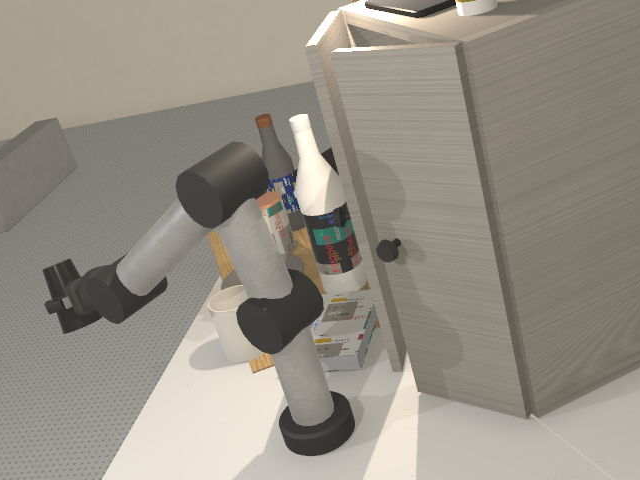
dist the bottle at (318, 215) to the point at (434, 303)?
(a) 0.169 metres (b) 0.077 metres (c) 0.819 metres (d) 0.372 metres
(d) 0.372 metres
How far into the scene is the point at (434, 303), counting from the camera?
(a) 0.736 metres (b) 1.044 metres (c) 0.519 metres
(b) 1.044 metres
Distance from camera: which is greater, the bottle at (318, 215) or the point at (476, 319)?
(a) the point at (476, 319) (b) the bottle at (318, 215)
(b) the bottle at (318, 215)
does the point at (536, 437) exceed 2 metres in distance from the camera
(a) No (b) Yes
(a) No
